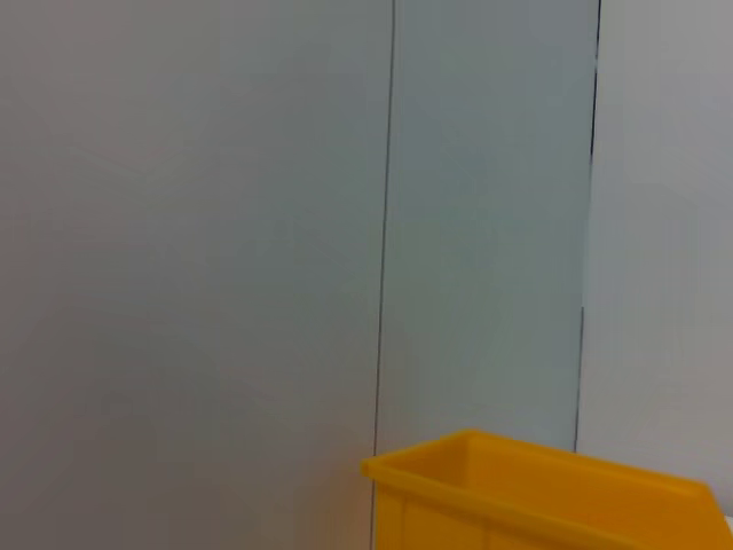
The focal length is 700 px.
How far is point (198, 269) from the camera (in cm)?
42.6
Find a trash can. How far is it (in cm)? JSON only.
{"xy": [538, 499], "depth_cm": 53.5}
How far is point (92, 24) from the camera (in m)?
0.37
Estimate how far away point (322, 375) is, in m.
0.51
